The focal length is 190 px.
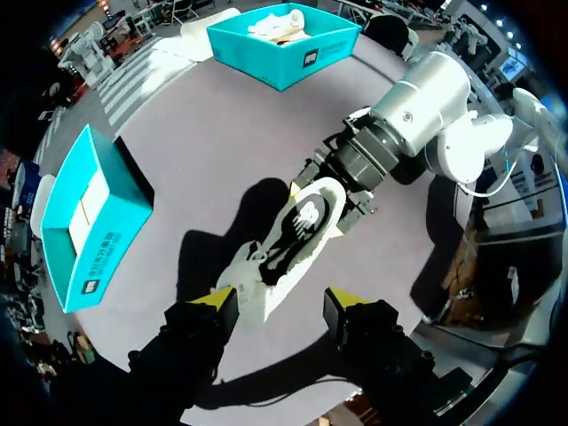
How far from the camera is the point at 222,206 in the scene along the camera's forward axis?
1.147 feet

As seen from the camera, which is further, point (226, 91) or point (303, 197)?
point (226, 91)

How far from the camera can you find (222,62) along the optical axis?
1.351 ft

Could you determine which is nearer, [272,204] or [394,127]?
[394,127]

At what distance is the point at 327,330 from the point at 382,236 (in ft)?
0.731

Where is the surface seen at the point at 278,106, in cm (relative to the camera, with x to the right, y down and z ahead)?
(-1.0, -26.1, 39.0)

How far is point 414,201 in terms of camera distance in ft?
1.200

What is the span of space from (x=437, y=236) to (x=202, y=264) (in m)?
0.549

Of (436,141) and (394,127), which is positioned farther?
(436,141)

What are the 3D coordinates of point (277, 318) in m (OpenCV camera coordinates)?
(-0.010, 0.191, 0.320)

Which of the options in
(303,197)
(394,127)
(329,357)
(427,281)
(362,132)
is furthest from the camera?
(427,281)

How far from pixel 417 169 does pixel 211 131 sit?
1.680ft

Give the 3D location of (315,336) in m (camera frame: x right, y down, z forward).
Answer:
(0.066, 0.238, 0.316)

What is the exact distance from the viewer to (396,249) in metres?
0.347

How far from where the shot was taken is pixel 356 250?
1.131ft

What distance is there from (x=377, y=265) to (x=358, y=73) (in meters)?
0.567

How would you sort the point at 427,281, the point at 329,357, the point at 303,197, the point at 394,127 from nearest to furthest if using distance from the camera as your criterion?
1. the point at 394,127
2. the point at 303,197
3. the point at 329,357
4. the point at 427,281

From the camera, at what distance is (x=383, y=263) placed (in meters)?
0.342

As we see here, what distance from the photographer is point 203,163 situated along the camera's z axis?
1.187 feet

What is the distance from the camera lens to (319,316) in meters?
0.323

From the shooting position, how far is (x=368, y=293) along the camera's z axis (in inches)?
13.05

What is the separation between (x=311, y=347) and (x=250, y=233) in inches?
10.36

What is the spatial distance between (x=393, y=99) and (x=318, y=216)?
224 mm
